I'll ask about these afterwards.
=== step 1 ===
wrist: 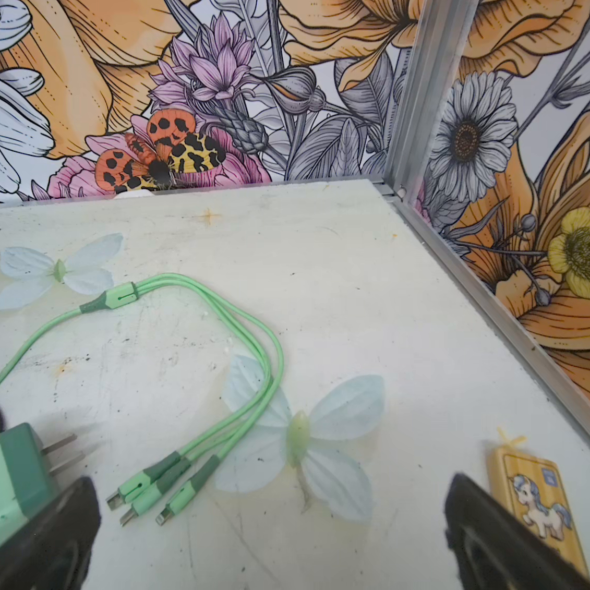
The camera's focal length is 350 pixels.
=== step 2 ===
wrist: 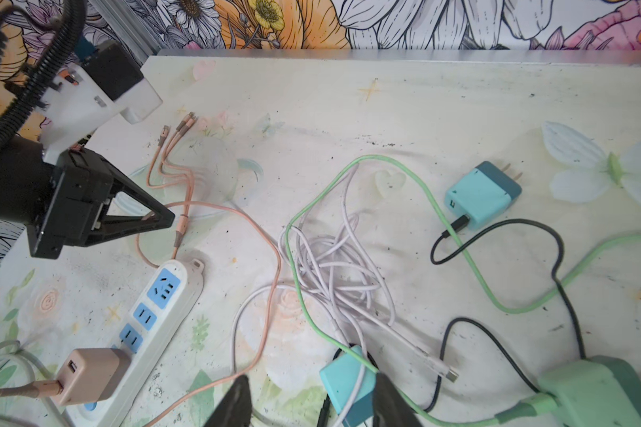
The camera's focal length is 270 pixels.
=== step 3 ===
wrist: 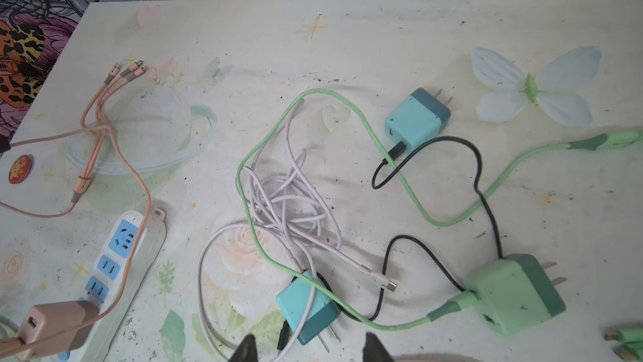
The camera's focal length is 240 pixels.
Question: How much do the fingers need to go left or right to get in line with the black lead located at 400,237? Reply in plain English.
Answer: From here, 8.7 centimeters right.

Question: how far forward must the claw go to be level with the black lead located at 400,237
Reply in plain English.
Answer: It's 12.5 centimeters.

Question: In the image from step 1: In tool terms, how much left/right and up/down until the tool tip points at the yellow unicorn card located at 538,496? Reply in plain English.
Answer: I'd say 13.3 centimeters right and 7.2 centimeters down.

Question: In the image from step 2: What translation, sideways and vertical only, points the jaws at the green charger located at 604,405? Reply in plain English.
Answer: It needs 18.0 centimeters right and 7.0 centimeters down.

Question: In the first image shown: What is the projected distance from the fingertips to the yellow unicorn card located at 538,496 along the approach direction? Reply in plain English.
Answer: I'd say 4.9 centimeters.

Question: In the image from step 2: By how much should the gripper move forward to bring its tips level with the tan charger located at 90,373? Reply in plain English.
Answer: Approximately 10.1 centimeters.

